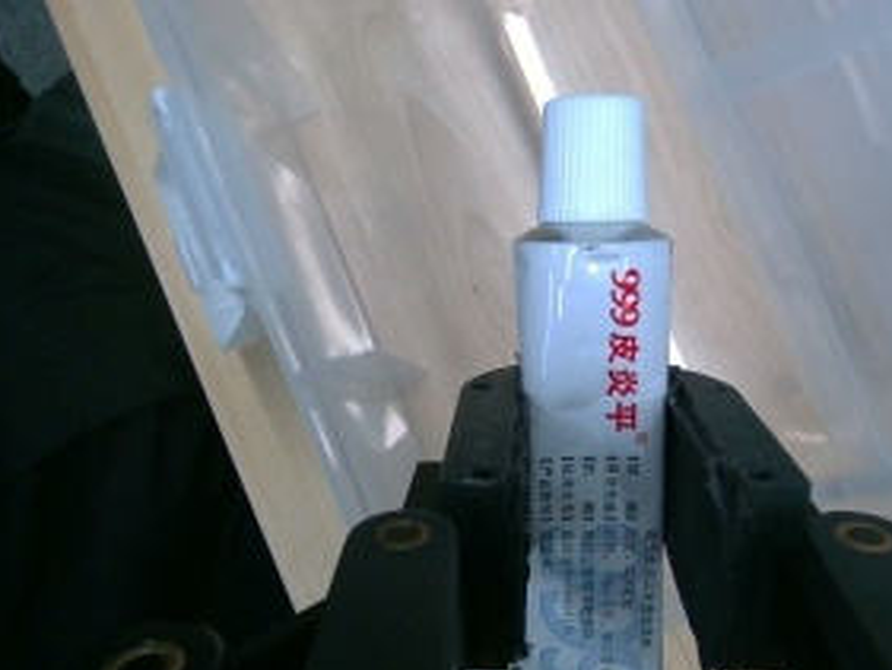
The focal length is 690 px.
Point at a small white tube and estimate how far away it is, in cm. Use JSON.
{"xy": [595, 258], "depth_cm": 8.9}
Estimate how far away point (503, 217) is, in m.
0.29
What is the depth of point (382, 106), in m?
0.29
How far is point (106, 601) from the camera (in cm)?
28.4
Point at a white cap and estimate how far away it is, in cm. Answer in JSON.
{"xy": [588, 122], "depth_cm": 9.3}
